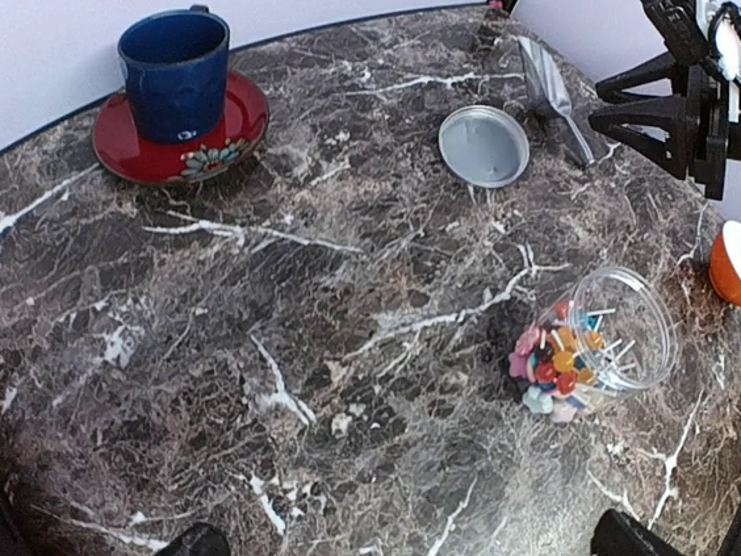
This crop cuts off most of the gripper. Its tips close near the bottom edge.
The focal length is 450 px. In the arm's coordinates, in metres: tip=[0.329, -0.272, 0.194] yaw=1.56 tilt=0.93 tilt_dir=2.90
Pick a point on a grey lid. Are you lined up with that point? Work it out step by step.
Grey lid: at (485, 147)
Where the gripper would land if lowered vertically: (322, 535)
Gap right in the image ~ 0.132 m
Gap up in the image ~ 0.343 m
Image right, in the arm's axes = (cos(yaw), sin(yaw)) = (cos(1.56), sin(1.56)) = (0.011, 1.000)
Image up, in the arm's axes = (-sin(yaw), cos(yaw)) = (-1.000, 0.011)
Move = gap right * image right + gap up * image up = 0.132 * (0.011, 1.000) + 0.343 * (-1.000, 0.011) = (-0.342, 0.136) m
Goal = tip + move = (0.329, -0.272) + (-0.342, 0.136) = (-0.013, -0.136) m
Length of the move = sqrt((-0.342)**2 + 0.136**2) = 0.368 m
Lined up (within 0.02 m)? 0.368 >= 0.02, so no
